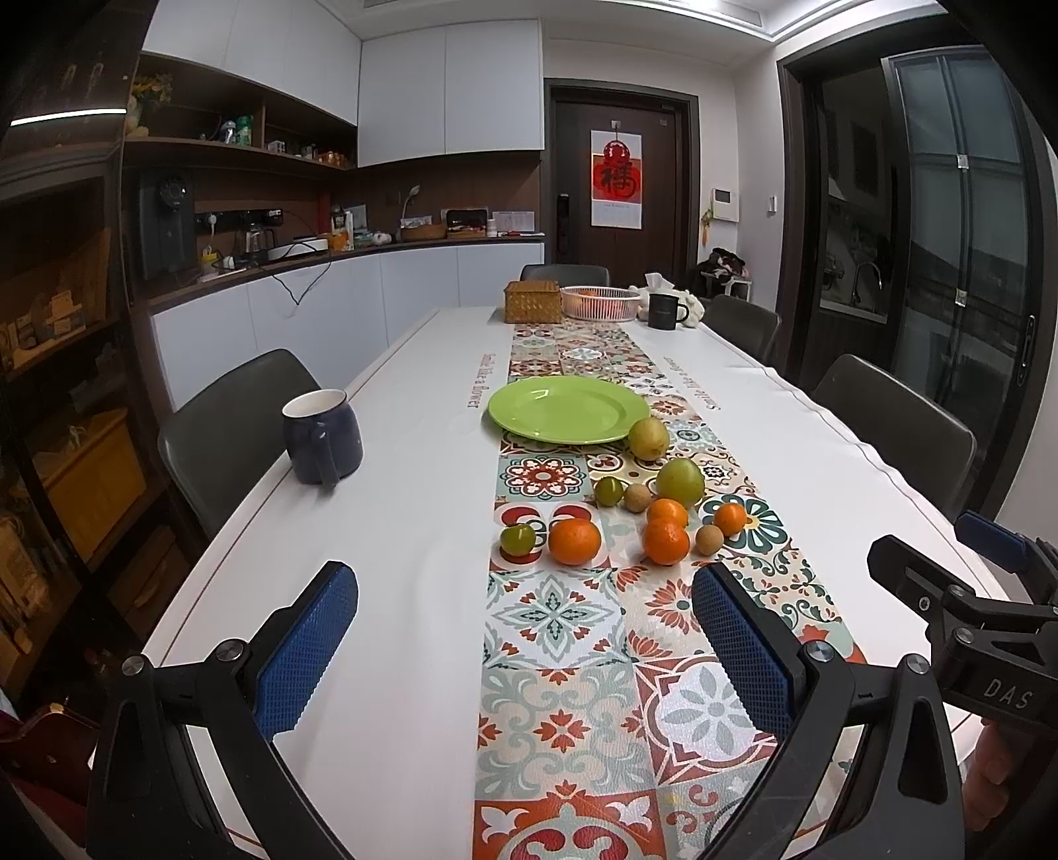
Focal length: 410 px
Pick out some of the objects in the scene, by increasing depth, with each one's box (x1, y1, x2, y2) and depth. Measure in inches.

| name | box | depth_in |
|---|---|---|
| patterned table runner | [473, 320, 862, 860] | 7.9 |
| orange tangerine | [641, 518, 690, 565] | 11.9 |
| orange tangerine | [548, 518, 602, 566] | 12.1 |
| small brown longan | [695, 525, 725, 556] | 12.5 |
| green grape | [499, 523, 536, 558] | 12.7 |
| orange tangerine | [713, 502, 747, 538] | 13.0 |
| orange tangerine | [646, 498, 689, 528] | 13.3 |
| dark blue mug | [282, 389, 363, 488] | 14.9 |
| green grape | [594, 476, 624, 507] | 14.9 |
| dark gray chair | [158, 349, 320, 538] | 16.6 |
| green plate | [488, 376, 649, 445] | 22.7 |
| dark gray chair | [702, 294, 780, 363] | 36.5 |
| black mug | [648, 293, 689, 330] | 41.4 |
| woven brown basket | [505, 280, 561, 323] | 42.3 |
| pink plastic basket | [561, 286, 640, 322] | 44.5 |
| dark gray chair | [520, 263, 610, 287] | 60.1 |

